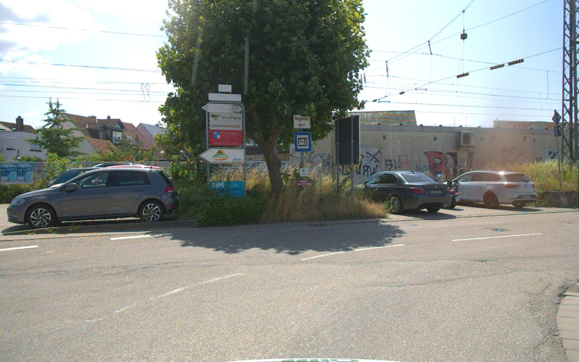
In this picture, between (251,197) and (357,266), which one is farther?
(251,197)

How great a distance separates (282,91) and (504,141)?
57.6 ft

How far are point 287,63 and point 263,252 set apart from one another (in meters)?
7.12

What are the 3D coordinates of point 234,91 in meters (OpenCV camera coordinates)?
(-1.88, -2.57, 15.22)

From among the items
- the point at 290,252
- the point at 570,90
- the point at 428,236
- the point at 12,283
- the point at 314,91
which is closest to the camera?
the point at 12,283

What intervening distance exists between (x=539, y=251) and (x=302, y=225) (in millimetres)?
5950

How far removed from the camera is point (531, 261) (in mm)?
8679

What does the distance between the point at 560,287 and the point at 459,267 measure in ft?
5.66

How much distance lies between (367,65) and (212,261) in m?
9.18

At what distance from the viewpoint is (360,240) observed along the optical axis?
1089cm

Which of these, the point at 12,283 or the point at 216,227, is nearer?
the point at 12,283

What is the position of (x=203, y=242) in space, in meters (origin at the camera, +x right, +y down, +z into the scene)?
(-1.96, 1.32, 10.45)

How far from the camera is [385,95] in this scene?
1412 inches

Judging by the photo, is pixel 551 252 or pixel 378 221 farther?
pixel 378 221

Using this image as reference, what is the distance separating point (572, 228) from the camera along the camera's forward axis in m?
13.0

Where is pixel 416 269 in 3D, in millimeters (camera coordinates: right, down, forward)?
(2009, 1424, 7978)

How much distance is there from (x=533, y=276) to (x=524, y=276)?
148 millimetres

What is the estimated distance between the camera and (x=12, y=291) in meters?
6.37

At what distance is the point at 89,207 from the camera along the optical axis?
1233 centimetres

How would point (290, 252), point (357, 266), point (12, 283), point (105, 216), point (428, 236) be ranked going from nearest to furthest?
point (12, 283) → point (357, 266) → point (290, 252) → point (428, 236) → point (105, 216)

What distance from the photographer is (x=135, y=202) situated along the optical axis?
41.6 ft

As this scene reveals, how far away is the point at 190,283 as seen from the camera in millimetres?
6882

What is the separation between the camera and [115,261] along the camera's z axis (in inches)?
332
